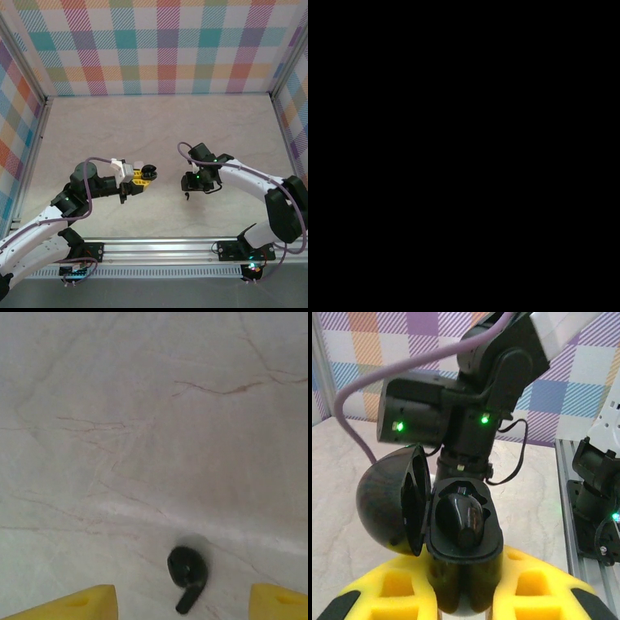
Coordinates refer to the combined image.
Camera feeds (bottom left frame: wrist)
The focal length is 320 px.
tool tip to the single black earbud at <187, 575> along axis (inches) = 1.1
